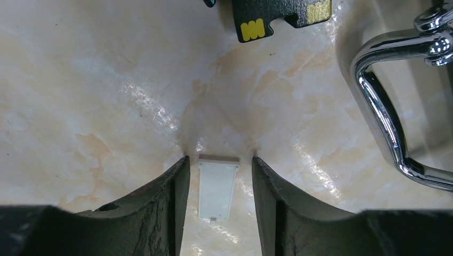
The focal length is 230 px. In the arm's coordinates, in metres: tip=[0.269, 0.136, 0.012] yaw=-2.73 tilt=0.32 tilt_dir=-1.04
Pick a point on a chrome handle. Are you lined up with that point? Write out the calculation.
Chrome handle: pixel (411, 44)
Spot straight below the gripper: (220, 160)
Gap right in the image ≈ 0.071 m
Gap up in the image ≈ 0.079 m
Image right, in the arm's axes = (cos(yaw), sin(yaw)) = (cos(-2.73), sin(-2.73)) = (-0.916, -0.400)
Image up, in the arm's axes = (-sin(yaw), cos(yaw)) = (0.400, -0.916)
Move = gap right × image right + gap up × image up = 0.071 × (-0.916, -0.400) + 0.079 × (0.400, -0.916) = (-0.033, -0.101) m
New position = tip + move = (0.269, 0.136) + (-0.033, -0.101) = (0.236, 0.035) m
Distance to move = √((-0.033)² + (-0.101)²) = 0.106 m
Lined up (within 0.02 m)? 0.106 ≥ 0.02, so no
